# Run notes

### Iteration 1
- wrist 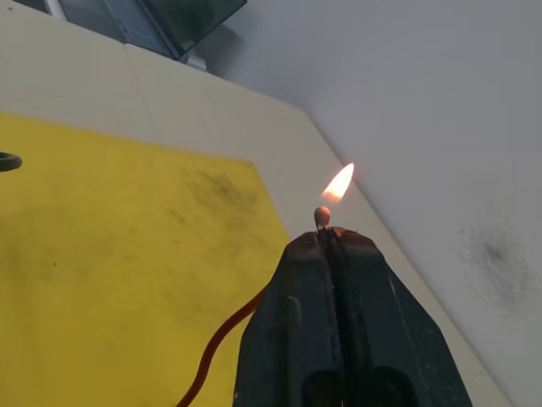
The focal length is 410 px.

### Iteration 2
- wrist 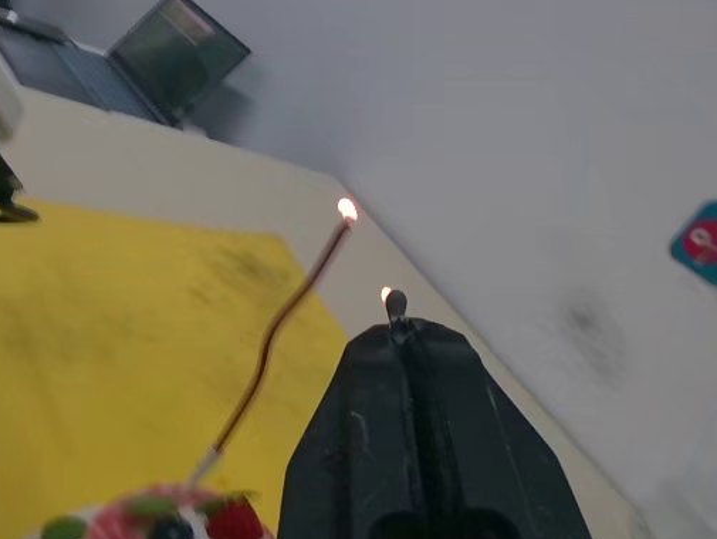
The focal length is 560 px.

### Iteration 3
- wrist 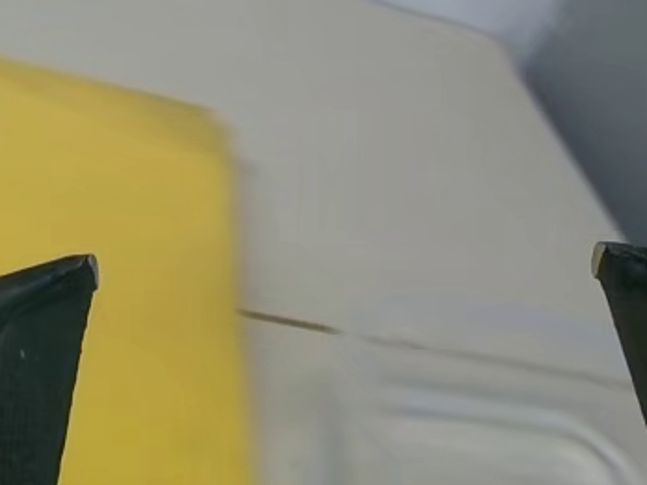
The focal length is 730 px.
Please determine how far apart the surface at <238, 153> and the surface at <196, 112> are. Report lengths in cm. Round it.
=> roughly 3 centimetres
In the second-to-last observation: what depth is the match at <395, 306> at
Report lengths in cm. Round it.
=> roughly 11 centimetres
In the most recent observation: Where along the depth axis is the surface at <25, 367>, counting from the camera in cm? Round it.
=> roughly 8 centimetres
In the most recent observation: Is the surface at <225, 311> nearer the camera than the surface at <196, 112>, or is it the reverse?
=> the surface at <225, 311>
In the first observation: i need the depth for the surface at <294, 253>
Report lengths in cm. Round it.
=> roughly 8 centimetres
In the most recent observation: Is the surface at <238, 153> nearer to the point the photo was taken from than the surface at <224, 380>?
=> no
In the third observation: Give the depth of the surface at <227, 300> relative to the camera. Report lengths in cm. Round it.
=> roughly 28 centimetres
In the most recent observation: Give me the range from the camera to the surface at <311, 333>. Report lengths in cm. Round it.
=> roughly 29 centimetres
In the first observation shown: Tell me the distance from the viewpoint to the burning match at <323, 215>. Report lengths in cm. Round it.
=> roughly 11 centimetres
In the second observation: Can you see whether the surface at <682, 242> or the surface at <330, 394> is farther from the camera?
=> the surface at <682, 242>
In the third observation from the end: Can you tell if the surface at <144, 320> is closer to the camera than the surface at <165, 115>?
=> yes
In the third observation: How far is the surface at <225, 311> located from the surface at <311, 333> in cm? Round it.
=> roughly 4 centimetres
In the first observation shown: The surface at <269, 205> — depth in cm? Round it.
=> roughly 49 centimetres
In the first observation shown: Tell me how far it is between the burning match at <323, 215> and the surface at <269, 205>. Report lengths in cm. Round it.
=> roughly 38 centimetres
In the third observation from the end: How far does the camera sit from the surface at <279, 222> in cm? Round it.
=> roughly 48 centimetres
